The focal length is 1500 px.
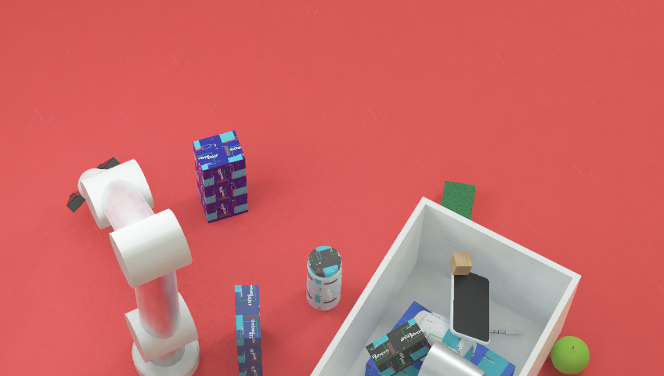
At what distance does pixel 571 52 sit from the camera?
2994mm

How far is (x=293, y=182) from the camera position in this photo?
2.827m

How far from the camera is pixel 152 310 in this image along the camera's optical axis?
2.381 meters

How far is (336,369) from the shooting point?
251.1cm

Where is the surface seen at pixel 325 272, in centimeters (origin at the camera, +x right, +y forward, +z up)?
(-1.1, 257.0, -14.6)

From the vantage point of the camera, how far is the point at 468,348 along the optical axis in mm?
2519

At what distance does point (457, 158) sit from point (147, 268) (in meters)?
0.848

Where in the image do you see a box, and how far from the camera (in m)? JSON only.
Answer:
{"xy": [248, 330], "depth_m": 2.481}

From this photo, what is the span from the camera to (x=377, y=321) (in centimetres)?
266.1

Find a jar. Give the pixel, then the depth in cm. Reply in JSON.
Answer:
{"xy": [324, 278], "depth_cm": 258.4}

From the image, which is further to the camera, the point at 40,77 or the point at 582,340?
the point at 40,77

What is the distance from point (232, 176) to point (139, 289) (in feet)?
1.329

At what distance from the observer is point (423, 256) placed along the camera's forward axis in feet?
8.898

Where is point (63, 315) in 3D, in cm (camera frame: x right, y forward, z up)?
(-48.0, 267.8, -22.8)

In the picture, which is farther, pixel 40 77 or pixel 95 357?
pixel 40 77

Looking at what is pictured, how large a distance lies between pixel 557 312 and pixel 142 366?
72.0 centimetres

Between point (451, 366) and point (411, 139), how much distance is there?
2.002 ft

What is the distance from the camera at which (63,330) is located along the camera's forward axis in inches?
104.82
